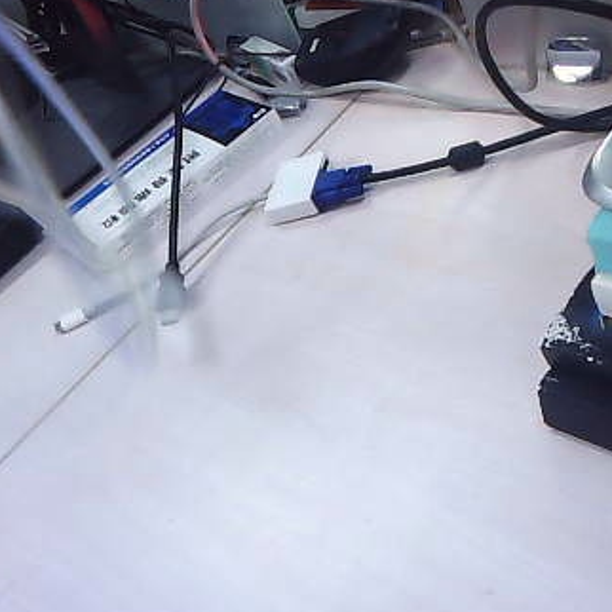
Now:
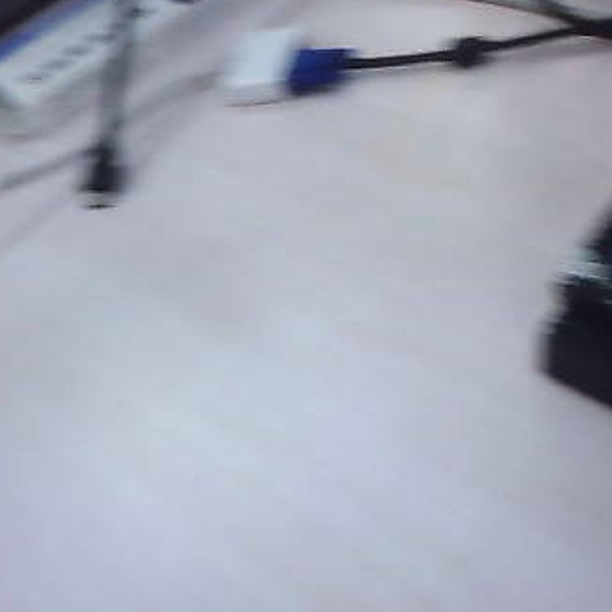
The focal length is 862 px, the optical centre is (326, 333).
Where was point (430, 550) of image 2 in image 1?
[459, 580]
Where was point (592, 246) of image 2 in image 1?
[561, 312]
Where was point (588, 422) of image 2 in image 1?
[584, 460]
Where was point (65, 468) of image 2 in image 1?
[159, 543]
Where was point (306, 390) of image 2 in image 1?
[351, 458]
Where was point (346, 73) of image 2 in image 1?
[369, 186]
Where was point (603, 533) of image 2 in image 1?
[600, 551]
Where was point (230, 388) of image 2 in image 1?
[288, 463]
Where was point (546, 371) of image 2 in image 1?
[542, 422]
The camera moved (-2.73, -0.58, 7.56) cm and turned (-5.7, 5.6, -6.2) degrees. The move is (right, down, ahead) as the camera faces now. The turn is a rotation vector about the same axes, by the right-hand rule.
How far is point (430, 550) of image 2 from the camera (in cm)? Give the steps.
Match in image 1: (459, 580)
Lens distortion: small
With the camera's turn undone = (459, 580) rotated by (5.7, -5.6, 6.2) degrees = (350, 496)
Parallax in x = 350 − 430 = -80 px
Pixels from centre = 350 − 326 = 24 px
Depth = (focal length × move right − pixels from centre × move ahead) / parallax = (862 × (-2.73) − 24 × 7.56) / (-80) = (-2353.26 − 181.44) / (-80) = -2534.7 / (-80) = 31.7 cm
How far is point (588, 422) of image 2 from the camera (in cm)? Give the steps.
Match in image 1: (584, 460)
Lens distortion: small
With the camera's turn undone = (584, 460) rotated by (5.7, -5.6, 6.2) degrees = (482, 393)
Parallax in x = 482 − 588 = -106 px
Pixels from centre = 482 − 326 = 156 px
Depth = (focal length × move right − pixels from centre × move ahead) / parallax = (862 × (-2.73) − 156 × 7.56) / (-106) = (-2353.26 − 1179.36) / (-106) = -3532.62 / (-106) = 33.3 cm
